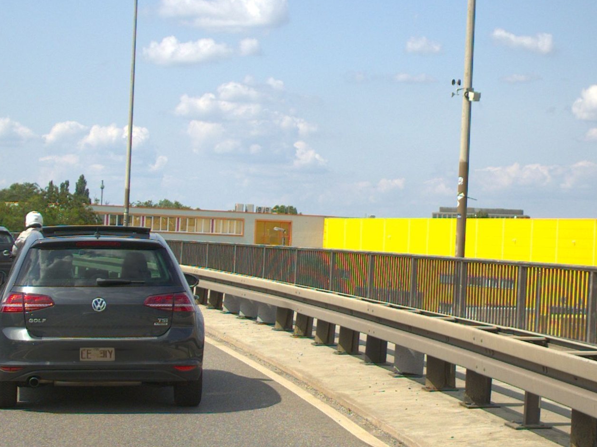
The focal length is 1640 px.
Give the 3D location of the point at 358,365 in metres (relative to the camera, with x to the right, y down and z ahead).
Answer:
(0.59, 1.40, 16.27)

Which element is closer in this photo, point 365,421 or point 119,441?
point 119,441

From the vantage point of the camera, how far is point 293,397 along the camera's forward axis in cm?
1417

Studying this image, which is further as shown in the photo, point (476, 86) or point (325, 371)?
point (476, 86)

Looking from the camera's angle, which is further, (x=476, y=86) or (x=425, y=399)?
(x=476, y=86)

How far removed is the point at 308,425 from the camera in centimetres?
1222

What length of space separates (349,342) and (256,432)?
745cm

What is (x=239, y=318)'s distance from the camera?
2378 centimetres

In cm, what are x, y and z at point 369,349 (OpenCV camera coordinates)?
(76, 135, 1776)

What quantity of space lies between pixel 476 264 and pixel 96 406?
1054cm

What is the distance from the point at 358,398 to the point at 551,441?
324 centimetres

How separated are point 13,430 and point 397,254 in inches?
624

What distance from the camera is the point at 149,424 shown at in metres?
12.2

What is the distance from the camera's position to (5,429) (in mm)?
11699

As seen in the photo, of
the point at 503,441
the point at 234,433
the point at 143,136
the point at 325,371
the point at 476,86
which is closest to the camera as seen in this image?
the point at 503,441

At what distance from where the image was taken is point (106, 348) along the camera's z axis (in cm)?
1189

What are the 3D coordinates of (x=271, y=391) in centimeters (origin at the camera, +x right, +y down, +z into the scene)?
(-24, 150, 1464)

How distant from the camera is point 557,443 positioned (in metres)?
10.6

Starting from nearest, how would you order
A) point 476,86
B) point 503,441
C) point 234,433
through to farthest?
point 503,441 → point 234,433 → point 476,86

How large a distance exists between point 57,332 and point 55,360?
0.23m

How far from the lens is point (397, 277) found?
88.9 feet

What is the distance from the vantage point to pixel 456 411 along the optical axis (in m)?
12.4

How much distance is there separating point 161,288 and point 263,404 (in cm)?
180
